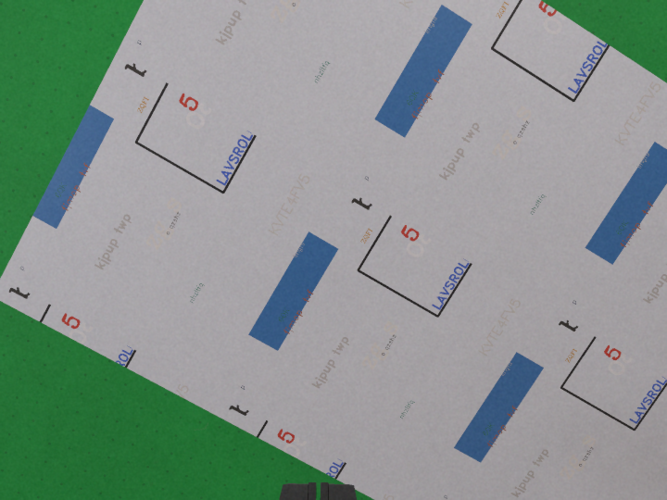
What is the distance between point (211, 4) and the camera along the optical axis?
0.205 meters

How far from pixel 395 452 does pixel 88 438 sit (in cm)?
13.1

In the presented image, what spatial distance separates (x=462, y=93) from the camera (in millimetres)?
213

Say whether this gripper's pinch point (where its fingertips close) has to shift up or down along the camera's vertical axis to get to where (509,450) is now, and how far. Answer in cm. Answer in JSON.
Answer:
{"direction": "down", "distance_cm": 2.4}

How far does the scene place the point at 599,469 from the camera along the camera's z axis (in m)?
0.238

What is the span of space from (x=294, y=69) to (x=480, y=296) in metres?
0.118

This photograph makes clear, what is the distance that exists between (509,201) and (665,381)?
10.5 centimetres

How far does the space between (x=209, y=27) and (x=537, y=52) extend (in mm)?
127

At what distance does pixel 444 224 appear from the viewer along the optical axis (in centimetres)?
22.0

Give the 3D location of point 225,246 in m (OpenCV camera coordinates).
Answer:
(-0.044, -0.001, 0.219)

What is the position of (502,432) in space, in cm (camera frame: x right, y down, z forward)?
(7.3, 7.9, 23.4)

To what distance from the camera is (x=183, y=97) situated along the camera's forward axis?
21.0 centimetres

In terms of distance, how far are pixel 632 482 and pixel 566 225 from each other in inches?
4.73

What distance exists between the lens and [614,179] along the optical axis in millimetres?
219

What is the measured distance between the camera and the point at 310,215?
0.716 feet

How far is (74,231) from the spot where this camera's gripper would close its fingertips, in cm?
14.4

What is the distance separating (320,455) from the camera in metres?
0.234

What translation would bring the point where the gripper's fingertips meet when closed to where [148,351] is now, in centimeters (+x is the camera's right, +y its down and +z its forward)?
(-7.3, -2.1, 8.4)

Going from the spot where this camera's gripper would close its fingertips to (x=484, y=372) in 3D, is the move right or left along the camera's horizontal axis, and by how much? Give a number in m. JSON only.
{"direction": "right", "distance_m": 0.068}

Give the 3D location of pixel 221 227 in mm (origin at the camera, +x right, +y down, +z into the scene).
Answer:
(-45, -9, 218)

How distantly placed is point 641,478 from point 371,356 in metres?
0.133

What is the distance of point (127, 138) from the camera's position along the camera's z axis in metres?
0.212
